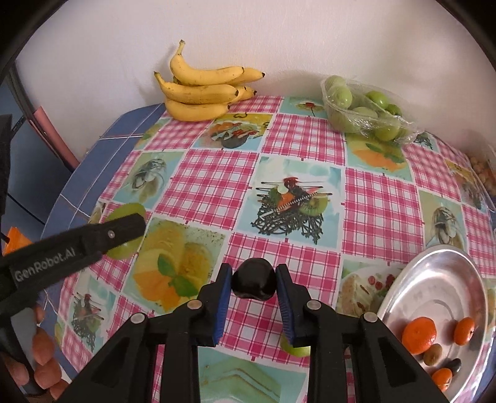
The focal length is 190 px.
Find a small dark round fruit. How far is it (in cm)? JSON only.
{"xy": [254, 280], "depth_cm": 10.6}
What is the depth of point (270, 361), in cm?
14.2
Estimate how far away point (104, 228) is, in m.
0.091
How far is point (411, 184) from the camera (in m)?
0.203
